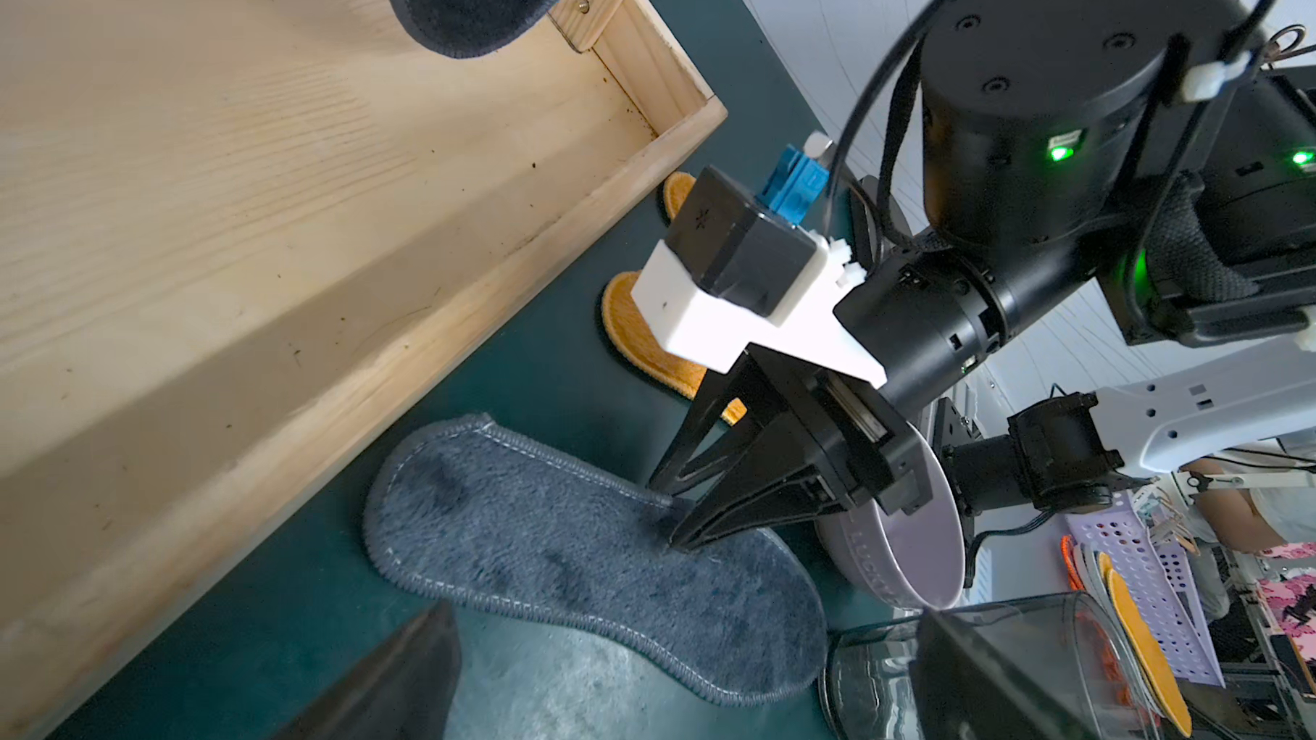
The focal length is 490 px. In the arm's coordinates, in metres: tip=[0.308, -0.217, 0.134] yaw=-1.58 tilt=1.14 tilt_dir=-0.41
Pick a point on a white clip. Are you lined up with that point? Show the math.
White clip: at (1205, 79)
Where the gripper would land if lowered vertically: (469, 651)
Error right in the picture ≈ 0.087 m
Error up in the picture ≈ 0.122 m
Picture right, in the arm's axes = (cos(yaw), sin(yaw)) = (cos(-1.58), sin(-1.58)) = (-0.009, -1.000)
Picture up, in the arm's axes = (-sin(yaw), cos(yaw)) = (1.000, -0.009)
Move = error right · picture right + error up · picture up = 0.087 · (-0.009, -1.000) + 0.122 · (1.000, -0.009) = (0.121, -0.088) m
Target = tip + move = (0.308, -0.217) + (0.121, -0.088) = (0.429, -0.305) m
Length of the move = √(0.121² + (-0.088)²) = 0.150 m
Lined up (within 0.02 m)? 0.150 ≥ 0.02, so no
